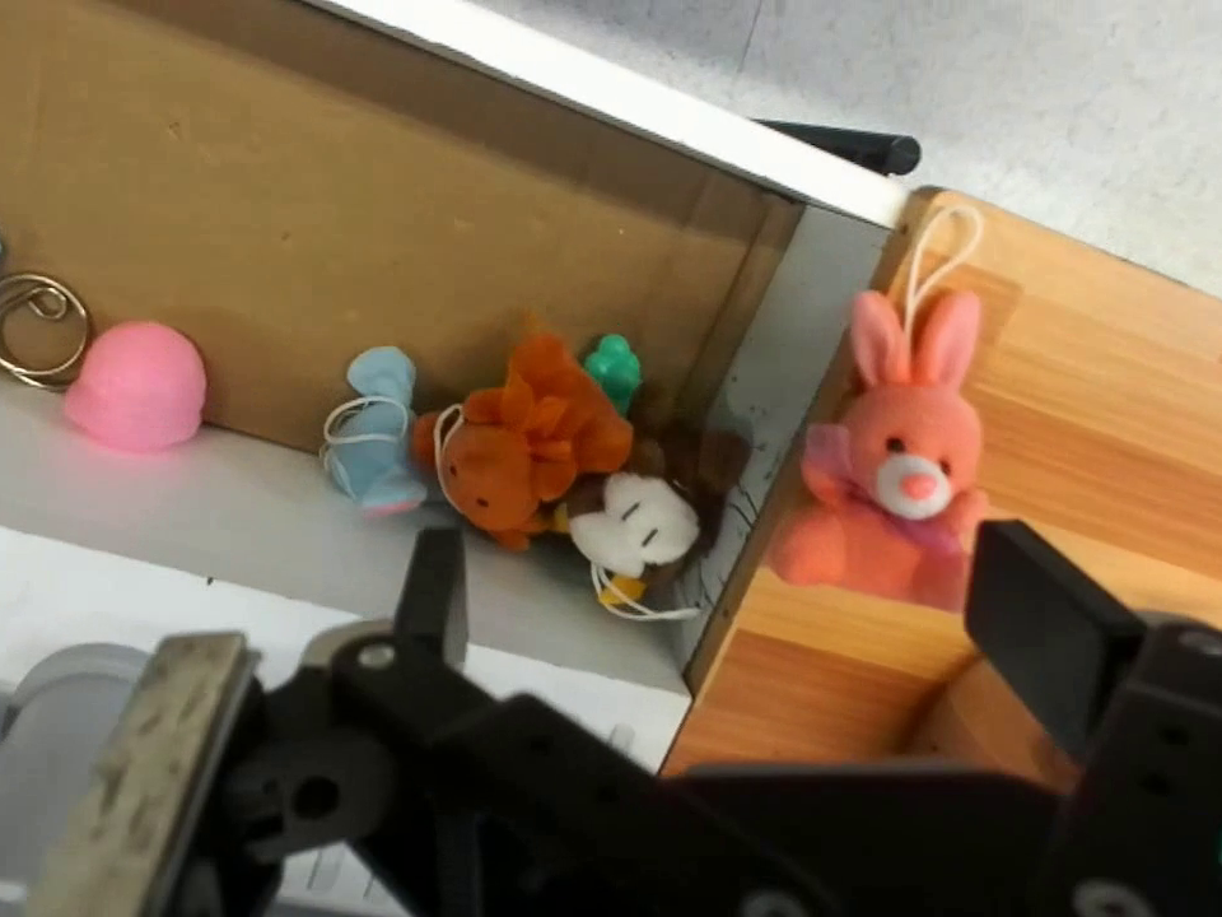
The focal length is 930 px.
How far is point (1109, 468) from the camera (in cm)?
27.1
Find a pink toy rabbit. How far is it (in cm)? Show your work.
Position in the image: (878, 539)
Opposite edges: (863, 591), (933, 305)
Apparent size = sqrt((933 - 863)^2 + (591 - 305)^2) = 294 px
True size ≈ 7.5 cm
Depth = focal length * true size / apparent size = 930 * 7.5 / 294 = 23.7 cm
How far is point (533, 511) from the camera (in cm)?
29.7
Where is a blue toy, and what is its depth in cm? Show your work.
Position in the image: (369, 422)
Opposite edges: (324, 437), (412, 428)
Apparent size = sqrt((412 - 324)^2 + (437 - 428)^2) = 88 px
True size ≈ 3.1 cm
Depth = focal length * true size / apparent size = 930 * 3.1 / 88 = 32.8 cm
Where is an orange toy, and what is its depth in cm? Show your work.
Position in the image: (533, 431)
Opposite edges: (449, 502), (593, 380)
Apparent size = sqrt((593 - 449)^2 + (502 - 380)^2) = 189 px
True size ≈ 6.0 cm
Depth = focal length * true size / apparent size = 930 * 6.0 / 189 = 29.5 cm
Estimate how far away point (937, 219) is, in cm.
23.7
